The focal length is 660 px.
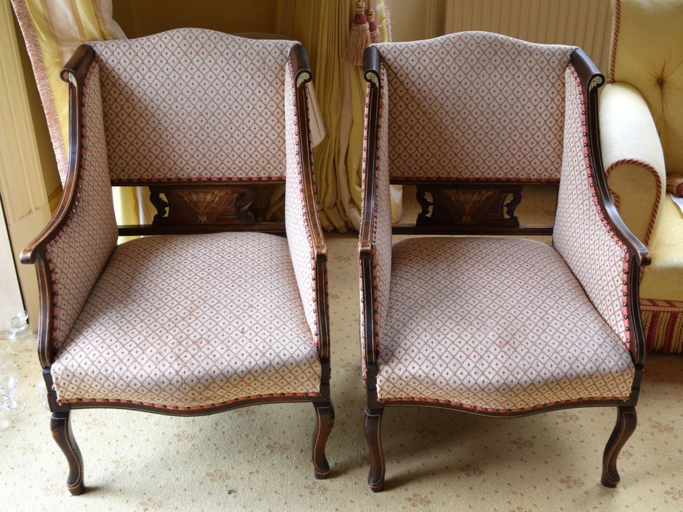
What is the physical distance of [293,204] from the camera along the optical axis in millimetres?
1512

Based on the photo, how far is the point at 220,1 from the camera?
258 cm

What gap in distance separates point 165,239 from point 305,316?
0.47 metres

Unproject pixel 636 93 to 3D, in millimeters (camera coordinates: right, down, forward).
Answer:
(852, -467, 1913)

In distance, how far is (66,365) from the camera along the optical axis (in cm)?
127

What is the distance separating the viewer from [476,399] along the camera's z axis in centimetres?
129

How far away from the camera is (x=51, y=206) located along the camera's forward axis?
7.16 ft

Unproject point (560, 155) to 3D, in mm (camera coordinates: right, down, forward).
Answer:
(529, -243, 1604)

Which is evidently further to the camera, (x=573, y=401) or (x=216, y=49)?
(x=216, y=49)

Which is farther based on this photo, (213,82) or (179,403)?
(213,82)

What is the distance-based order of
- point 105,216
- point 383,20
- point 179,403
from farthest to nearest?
point 383,20 > point 105,216 > point 179,403

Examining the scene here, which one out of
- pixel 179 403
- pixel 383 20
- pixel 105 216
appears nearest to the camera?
pixel 179 403

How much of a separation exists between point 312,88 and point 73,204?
1.06m

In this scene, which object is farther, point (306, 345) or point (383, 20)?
point (383, 20)

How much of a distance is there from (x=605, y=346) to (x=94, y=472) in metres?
1.15

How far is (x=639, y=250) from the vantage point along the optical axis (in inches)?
49.8

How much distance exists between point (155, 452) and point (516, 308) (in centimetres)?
91

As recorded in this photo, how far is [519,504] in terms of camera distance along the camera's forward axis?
1.44 meters

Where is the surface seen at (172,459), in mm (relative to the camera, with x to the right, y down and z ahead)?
(-397, 479, 1562)

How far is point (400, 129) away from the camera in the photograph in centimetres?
160

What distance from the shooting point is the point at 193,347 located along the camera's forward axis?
4.25 ft

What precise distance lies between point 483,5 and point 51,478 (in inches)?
86.1

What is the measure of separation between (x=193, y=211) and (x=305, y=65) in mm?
474
